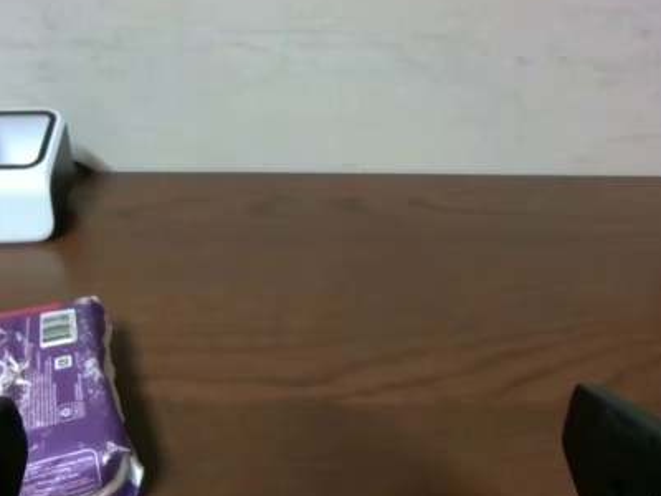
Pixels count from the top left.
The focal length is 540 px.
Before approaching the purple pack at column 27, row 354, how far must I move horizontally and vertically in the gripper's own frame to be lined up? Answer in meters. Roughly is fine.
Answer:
left 0.13 m, then down 0.09 m
